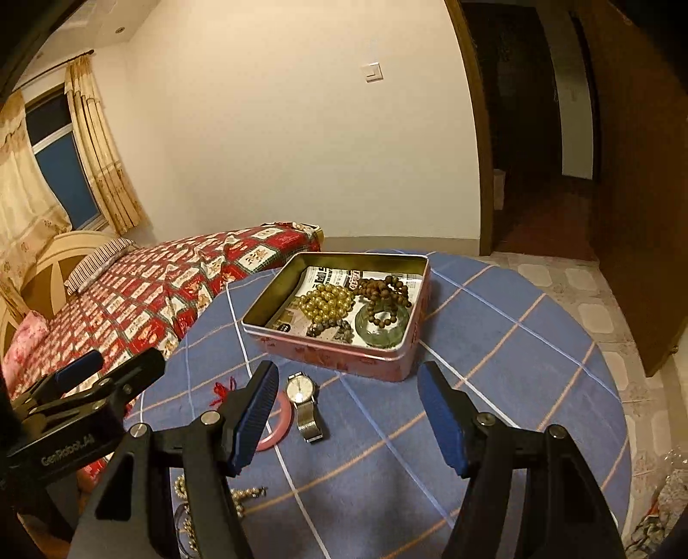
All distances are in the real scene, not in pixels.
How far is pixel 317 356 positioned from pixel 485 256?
1.36 m

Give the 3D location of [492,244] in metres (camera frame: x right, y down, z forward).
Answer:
(0.857, -0.303, 1.374)

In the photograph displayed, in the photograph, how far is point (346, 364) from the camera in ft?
0.84

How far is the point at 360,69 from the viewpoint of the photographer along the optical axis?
919 millimetres

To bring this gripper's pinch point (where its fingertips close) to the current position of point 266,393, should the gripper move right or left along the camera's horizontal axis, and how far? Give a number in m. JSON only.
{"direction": "left", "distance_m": 0.034}

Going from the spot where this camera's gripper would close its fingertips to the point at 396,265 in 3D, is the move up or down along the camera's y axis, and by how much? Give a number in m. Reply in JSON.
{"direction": "up", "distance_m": 0.077}

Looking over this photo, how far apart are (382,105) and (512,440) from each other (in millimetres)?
1363

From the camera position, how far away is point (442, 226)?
134.1 centimetres

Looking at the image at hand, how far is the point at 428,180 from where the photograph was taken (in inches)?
47.34

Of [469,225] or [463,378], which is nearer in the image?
[463,378]

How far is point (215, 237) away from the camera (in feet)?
2.73

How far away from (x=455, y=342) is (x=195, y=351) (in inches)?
13.73

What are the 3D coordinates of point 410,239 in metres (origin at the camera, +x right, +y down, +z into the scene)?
(0.364, -0.327, 1.465)

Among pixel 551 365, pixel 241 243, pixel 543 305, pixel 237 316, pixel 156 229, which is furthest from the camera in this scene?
pixel 156 229

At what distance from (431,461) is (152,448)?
19.3 centimetres

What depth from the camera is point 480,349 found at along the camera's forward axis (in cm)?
24.1

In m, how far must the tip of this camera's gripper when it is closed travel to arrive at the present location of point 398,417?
0.12

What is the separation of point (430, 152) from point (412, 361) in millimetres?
1187

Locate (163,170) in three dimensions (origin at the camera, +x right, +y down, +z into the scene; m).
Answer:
(-1.595, -1.096, 1.691)

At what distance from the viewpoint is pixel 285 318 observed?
35.3 centimetres

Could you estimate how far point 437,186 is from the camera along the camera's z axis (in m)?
1.20

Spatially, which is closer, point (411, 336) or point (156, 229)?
point (411, 336)

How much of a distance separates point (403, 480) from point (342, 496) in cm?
5.1

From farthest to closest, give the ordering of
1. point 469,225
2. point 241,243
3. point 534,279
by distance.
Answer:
point 469,225 > point 534,279 > point 241,243

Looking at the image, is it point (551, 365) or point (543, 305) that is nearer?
point (551, 365)

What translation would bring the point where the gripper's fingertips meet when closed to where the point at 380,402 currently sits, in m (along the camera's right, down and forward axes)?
(0.030, 0.062, 0.102)

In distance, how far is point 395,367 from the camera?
22.9cm
